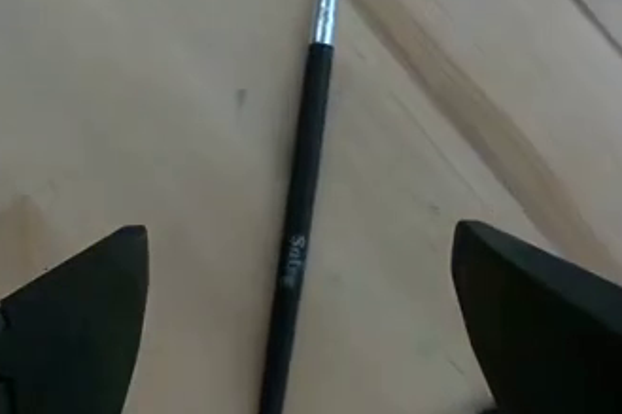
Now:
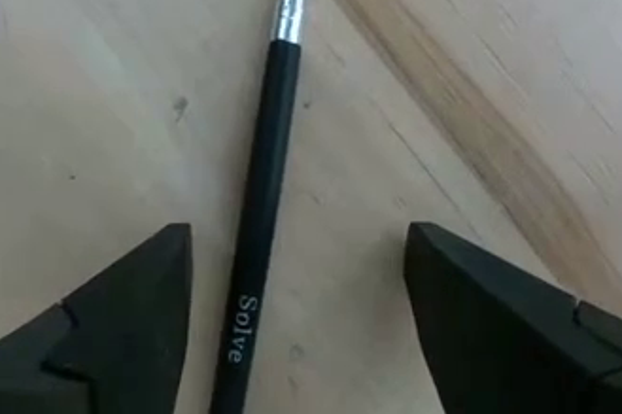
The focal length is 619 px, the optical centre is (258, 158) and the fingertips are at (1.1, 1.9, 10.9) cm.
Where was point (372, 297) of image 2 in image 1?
[394, 240]
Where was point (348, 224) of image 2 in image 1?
[372, 180]
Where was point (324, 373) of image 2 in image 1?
[356, 297]
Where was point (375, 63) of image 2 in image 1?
[388, 59]
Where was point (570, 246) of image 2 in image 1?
[549, 204]
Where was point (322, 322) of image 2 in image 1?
[354, 259]
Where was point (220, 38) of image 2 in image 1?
[269, 42]
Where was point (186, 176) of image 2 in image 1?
[248, 150]
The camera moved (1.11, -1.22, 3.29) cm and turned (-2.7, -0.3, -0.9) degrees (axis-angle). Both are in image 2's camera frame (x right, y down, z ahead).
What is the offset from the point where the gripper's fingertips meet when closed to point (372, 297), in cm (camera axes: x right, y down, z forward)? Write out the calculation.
In image 1: (394, 240)
Lens distortion: small
Corrected for the turn = (394, 240) rotated by (2.7, 0.3, 0.9) degrees = (396, 213)
Disparity in y = 213 - 297 = -84 px
Pixels from centre = 213 - 158 = 55 px
Depth = (focal length · move down - pixels from centre · move ahead) / disparity = (619 · (-1.22) - 55 · 3.29) / (-84) = (-755.18 - 180.95) / (-84) = -936.13 / (-84) = 11.1 cm
Right of the camera = (x - centre x) · depth / focal length = (372 - 258) · 11.1 / 619 = 2.0 cm
Down from the camera = (y - centre y) · depth / focal length = (297 - 158) · 11.1 / 619 = 2.5 cm
From the fingertips = (right, down, depth) - fingertips = (2.0, 2.5, 11.1) - (1.1, 1.9, 10.9) = (0.9, 0.6, 0.2) cm
Between the fingers? yes
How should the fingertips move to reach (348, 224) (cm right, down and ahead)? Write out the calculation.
In image 1: (372, 180)
Lens distortion: small
Corrected for the turn = (372, 180) rotated by (2.7, 0.3, 0.9) degrees = (375, 153)
Disparity in y = 153 - 224 = -71 px
Pixels from centre = 153 - 158 = -5 px
Depth = (focal length · move down - pixels from centre · move ahead) / disparity = (619 · (-1.22) - (-5) · 3.29) / (-71) = (-755.18 - (-16.45)) / (-71) = -738.73 / (-71) = 10.4 cm
Right of the camera = (x - centre x) · depth / focal length = (348 - 258) · 10.4 / 619 = 1.5 cm
Down from the camera = (y - centre y) · depth / focal length = (224 - 158) · 10.4 / 619 = 1.1 cm
From the fingertips = (right, down, depth) - fingertips = (1.5, 1.1, 10.4) - (1.1, 1.9, 10.9) = (0.4, -0.8, -0.5) cm
Between the fingers? yes
